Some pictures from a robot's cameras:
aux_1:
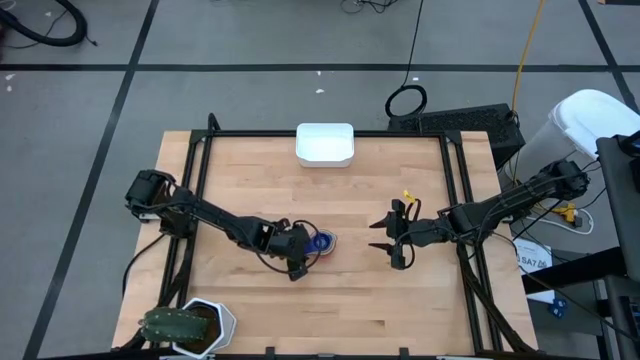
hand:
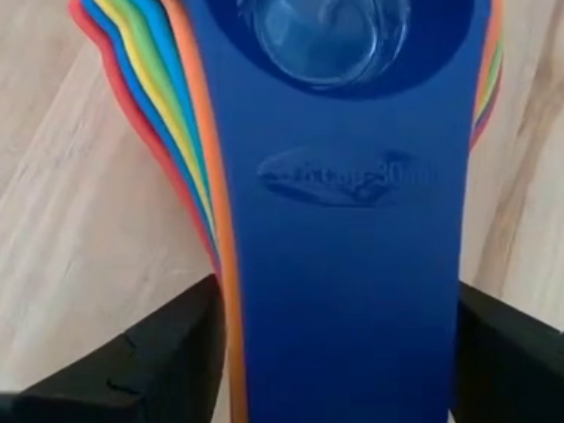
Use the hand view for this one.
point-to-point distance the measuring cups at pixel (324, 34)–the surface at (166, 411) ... 6.7 centimetres
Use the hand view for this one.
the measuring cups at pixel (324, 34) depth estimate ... 8.6 centimetres
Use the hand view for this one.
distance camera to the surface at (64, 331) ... 12.9 centimetres
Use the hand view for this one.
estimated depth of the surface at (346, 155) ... 7.6 centimetres
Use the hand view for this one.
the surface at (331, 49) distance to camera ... 8.6 centimetres
